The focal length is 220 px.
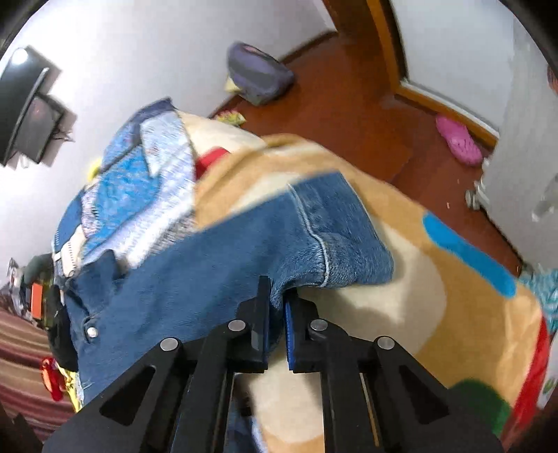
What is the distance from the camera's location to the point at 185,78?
3.438 feet

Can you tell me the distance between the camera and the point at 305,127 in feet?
3.04

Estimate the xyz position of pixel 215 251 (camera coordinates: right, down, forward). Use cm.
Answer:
(-4.1, 1.5, 15.4)

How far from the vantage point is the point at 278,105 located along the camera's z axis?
1089mm

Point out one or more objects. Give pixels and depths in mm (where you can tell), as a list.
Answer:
- pink slipper (457, 139)
- grey bag (258, 76): 1027 mm
- tan patterned blanket (400, 313): 104 mm

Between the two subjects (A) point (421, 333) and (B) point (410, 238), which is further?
(B) point (410, 238)

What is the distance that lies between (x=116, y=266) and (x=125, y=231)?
0.09 m

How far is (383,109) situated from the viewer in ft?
2.45

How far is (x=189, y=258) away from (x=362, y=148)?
78.7 centimetres

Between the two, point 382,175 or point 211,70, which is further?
point 211,70

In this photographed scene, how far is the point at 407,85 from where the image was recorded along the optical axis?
1.976 ft

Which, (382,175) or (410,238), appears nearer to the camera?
(410,238)

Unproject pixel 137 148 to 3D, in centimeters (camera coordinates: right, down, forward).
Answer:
(-34.8, -21.3, 45.1)

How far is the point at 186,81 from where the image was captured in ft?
3.49

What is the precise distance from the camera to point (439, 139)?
0.57 meters

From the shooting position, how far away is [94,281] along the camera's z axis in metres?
0.24

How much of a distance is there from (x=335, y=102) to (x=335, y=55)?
0.63 m

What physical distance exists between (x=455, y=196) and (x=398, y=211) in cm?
61.0
